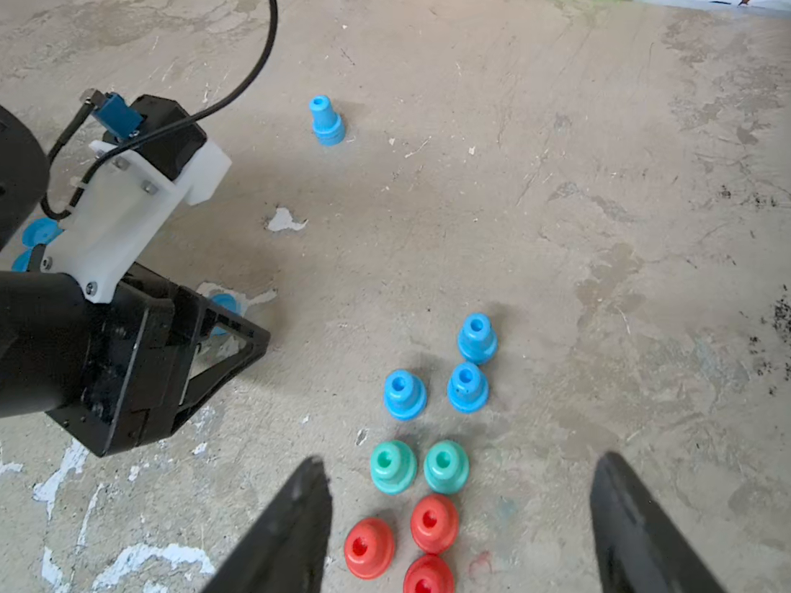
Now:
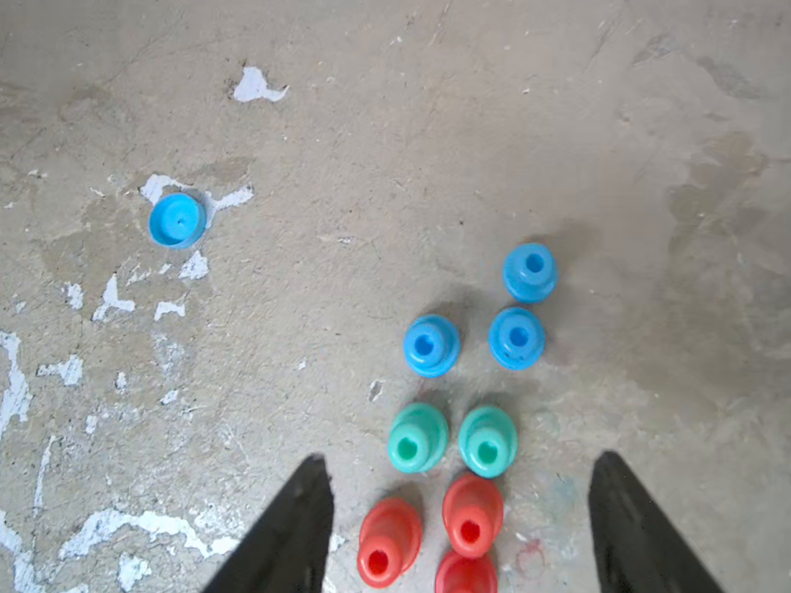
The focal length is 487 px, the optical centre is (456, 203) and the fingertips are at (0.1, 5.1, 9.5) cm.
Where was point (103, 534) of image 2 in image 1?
[132, 566]
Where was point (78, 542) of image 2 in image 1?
[110, 574]
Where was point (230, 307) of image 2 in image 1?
[253, 377]
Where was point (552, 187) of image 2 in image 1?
[494, 283]
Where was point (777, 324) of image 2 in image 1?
[658, 375]
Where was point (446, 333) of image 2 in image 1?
[415, 383]
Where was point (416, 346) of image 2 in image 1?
[392, 386]
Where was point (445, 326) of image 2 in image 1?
[415, 379]
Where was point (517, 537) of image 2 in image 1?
[470, 551]
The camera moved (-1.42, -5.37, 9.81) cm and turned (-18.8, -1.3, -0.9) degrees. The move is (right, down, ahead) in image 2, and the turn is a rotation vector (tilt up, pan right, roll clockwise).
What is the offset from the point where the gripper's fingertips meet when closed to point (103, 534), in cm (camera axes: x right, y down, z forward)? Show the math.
Same point in image 1: (132, 566)
Lens distortion: small
Without the rotation = (132, 566) rotated by (18.8, 1.3, 0.9) degrees = (193, 353)
Disparity in y = 353 − 534 = -181 px
Pixels from centre = 353 − 203 = 150 px
Depth = (focal length × move down − pixels from centre × move ahead) / disparity = (487 × (-5.37) − 150 × 9.81) / (-181) = (-2615.19 − 1471.5) / (-181) = -4086.69 / (-181) = 22.6 cm
Right of the camera ≈ -16.5 cm
Down from the camera ≈ 14.4 cm
From the fingertips = (right, down, depth) − fingertips = (-16.5, 14.4, 22.6) − (0.1, 5.1, 9.5) = (-16.6, 9.3, 13.1) cm
Between the fingers? no
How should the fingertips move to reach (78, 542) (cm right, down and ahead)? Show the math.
Same point in image 1: (110, 574)
Lens distortion: small
Without the rotation = (110, 574) rotated by (18.8, 1.3, 0.9) degrees = (176, 359)
Disparity in y = 359 − 542 = -183 px
Pixels from centre = 359 − 203 = 156 px
Depth = (focal length × move down − pixels from centre × move ahead) / disparity = (487 × (-5.37) − 156 × 9.81) / (-183) = (-2615.19 − 1530.36) / (-183) = -4145.55 / (-183) = 22.7 cm
Right of the camera ≈ -17.7 cm
Down from the camera ≈ 14.8 cm
From the fingertips = (right, down, depth) − fingertips = (-17.7, 14.8, 22.7) − (0.1, 5.1, 9.5) = (-17.8, 9.7, 13.2) cm
Between the fingers? no
